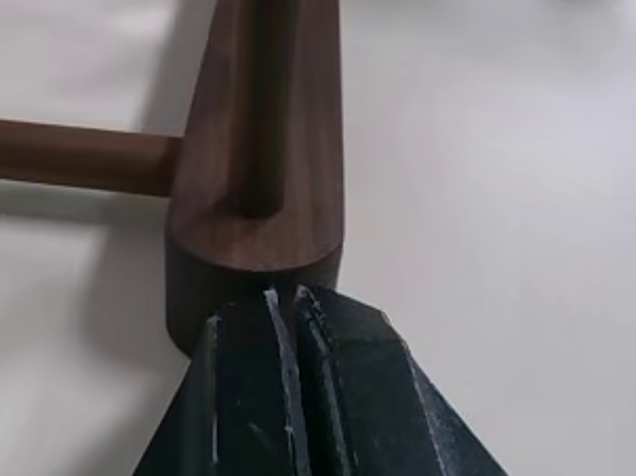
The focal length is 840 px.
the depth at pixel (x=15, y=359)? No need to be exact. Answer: 5 in
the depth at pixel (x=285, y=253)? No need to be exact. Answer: 4 in
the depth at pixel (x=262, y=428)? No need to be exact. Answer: 3 in
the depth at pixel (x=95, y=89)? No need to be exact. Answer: 7 in
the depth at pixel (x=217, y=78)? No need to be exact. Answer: 5 in
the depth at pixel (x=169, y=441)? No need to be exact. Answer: 3 in
